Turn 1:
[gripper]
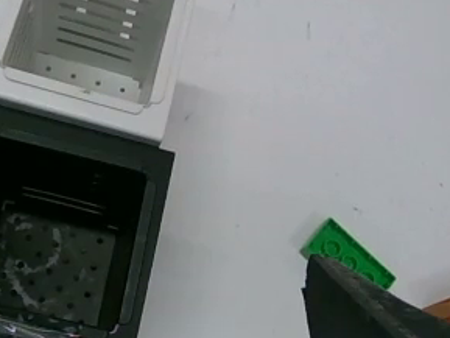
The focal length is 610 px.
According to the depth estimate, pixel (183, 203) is 0.426 metres from the camera.
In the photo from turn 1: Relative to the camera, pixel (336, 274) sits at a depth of 0.126 metres.
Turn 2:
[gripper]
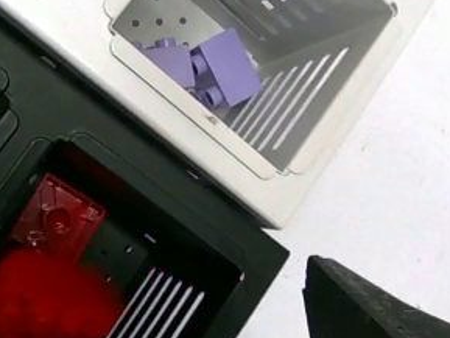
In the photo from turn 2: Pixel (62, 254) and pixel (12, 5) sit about 0.119 metres from each other.
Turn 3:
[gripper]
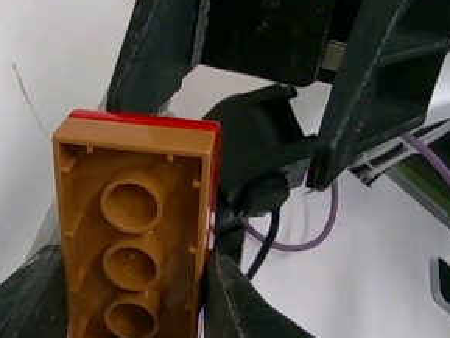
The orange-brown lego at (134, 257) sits 0.134 metres from the camera.
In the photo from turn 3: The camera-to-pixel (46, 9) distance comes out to 0.589 metres.
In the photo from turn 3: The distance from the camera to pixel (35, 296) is 0.105 metres.
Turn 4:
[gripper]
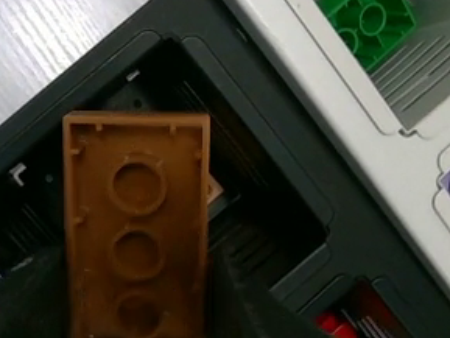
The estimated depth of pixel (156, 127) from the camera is 0.136 metres.
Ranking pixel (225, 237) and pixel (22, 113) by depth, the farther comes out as pixel (225, 237).
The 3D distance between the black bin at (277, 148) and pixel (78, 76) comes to 0.060 metres.
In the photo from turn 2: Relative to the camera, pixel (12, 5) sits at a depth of 0.174 metres.
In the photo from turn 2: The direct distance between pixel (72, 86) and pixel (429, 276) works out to 0.284 metres.
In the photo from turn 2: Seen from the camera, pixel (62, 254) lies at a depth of 0.258 metres.
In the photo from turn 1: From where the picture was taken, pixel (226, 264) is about 0.420 metres away.
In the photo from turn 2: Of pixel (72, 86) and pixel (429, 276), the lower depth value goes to pixel (72, 86).
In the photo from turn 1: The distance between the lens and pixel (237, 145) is 0.454 metres.
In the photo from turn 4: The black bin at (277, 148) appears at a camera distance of 0.178 metres.
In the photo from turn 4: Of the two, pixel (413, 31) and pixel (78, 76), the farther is pixel (413, 31).
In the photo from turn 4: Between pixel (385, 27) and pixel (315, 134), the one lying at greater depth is pixel (385, 27).
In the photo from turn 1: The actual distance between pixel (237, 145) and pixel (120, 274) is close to 0.177 metres.
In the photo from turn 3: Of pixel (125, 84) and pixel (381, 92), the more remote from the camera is pixel (381, 92).
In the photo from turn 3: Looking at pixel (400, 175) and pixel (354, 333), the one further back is pixel (400, 175).
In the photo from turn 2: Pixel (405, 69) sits 0.385 metres from the camera.
